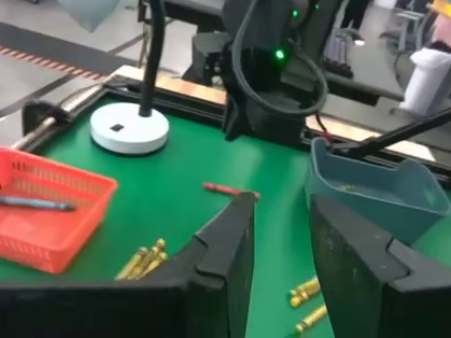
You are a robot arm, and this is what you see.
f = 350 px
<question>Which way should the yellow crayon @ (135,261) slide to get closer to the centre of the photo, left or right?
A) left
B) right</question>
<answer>B)</answer>
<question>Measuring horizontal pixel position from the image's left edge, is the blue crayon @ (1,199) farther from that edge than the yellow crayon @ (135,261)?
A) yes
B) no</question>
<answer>B)</answer>
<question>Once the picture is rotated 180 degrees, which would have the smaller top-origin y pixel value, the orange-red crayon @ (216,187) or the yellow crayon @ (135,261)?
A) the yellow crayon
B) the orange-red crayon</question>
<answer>A)</answer>
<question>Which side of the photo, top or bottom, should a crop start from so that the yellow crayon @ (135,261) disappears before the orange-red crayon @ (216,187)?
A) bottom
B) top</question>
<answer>A)</answer>
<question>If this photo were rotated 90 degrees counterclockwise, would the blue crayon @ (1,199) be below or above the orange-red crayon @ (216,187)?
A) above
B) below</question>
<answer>B)</answer>
